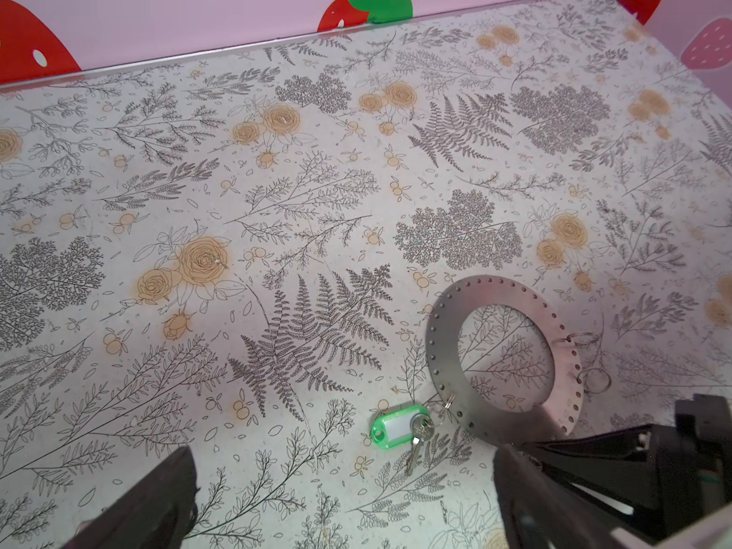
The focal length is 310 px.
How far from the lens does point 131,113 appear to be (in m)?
0.305

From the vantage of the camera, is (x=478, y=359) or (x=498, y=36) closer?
(x=478, y=359)

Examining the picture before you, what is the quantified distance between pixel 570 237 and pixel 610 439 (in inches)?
7.61

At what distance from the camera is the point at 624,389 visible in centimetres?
28.1

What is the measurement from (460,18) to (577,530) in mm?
571

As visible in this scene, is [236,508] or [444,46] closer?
[236,508]

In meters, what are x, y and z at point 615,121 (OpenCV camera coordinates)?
(0.323, -0.185, 0.430)

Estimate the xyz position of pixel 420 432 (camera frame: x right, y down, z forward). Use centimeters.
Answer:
(4.1, 11.3, 23.3)

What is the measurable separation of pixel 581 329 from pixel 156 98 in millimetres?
478

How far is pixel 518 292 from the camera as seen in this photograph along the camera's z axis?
11.81 inches

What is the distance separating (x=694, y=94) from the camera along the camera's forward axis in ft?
1.588

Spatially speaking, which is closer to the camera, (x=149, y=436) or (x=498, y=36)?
(x=149, y=436)

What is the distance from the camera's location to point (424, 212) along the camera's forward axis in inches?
12.58

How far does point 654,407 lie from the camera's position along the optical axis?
27.9cm

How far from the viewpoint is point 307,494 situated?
8.11 inches

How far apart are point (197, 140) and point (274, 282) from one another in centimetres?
16.7

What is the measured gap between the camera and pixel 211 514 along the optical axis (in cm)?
19.1

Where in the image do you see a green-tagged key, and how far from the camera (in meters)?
(398, 429), 0.231 meters
